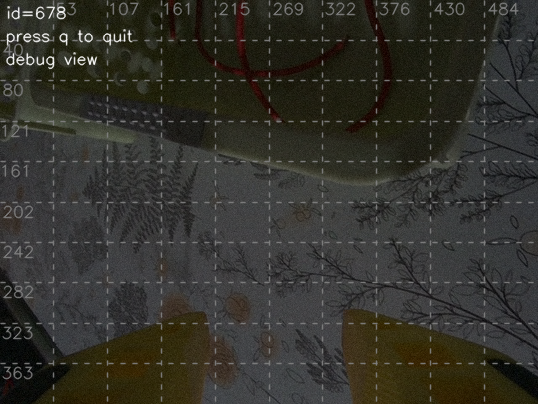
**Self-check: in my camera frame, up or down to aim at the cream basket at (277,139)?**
Move up in the image.

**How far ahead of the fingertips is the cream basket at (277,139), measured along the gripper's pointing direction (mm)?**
Close to 9 millimeters.

